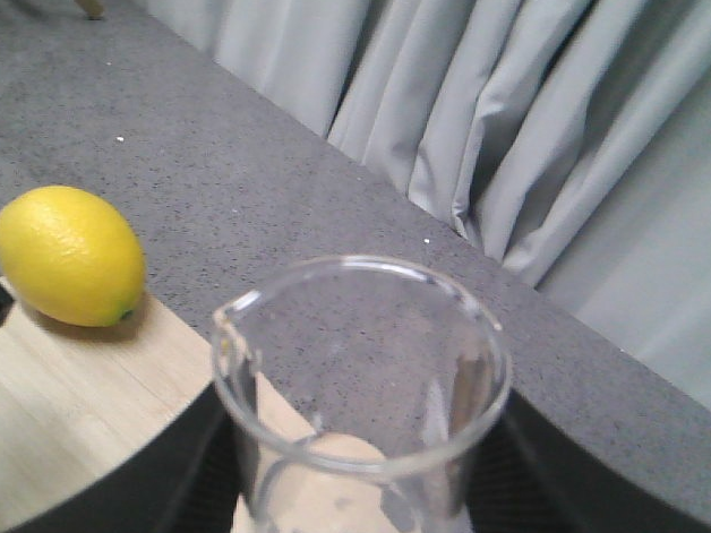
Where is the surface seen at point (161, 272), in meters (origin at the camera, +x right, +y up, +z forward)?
(-0.137, -0.004, 0.395)

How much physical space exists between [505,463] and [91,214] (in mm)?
266

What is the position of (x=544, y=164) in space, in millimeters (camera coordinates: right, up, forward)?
(168, 91, 493)

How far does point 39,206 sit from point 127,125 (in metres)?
0.257

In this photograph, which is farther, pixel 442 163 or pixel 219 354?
pixel 442 163

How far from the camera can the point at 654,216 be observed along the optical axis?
0.509m

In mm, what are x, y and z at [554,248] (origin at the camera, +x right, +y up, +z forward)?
(191, 18, 533)

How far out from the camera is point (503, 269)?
1.859 ft

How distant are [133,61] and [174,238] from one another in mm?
294

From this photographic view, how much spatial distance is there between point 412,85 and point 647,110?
21.2cm

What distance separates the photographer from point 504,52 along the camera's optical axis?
0.480 m

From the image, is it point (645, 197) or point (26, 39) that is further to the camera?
point (26, 39)

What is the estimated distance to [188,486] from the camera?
75 mm

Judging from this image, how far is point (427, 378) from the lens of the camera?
11.7 cm

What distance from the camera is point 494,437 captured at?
9.3 centimetres

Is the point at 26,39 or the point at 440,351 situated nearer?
the point at 440,351

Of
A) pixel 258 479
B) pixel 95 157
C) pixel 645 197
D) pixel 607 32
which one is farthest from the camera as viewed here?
pixel 645 197

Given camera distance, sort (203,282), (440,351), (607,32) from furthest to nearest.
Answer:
(607,32) → (203,282) → (440,351)

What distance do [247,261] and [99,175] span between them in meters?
0.139

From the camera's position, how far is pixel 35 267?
277mm

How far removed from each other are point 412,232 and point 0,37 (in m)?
0.449

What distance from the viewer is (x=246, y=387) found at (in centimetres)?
10.6

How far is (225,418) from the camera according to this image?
0.306ft
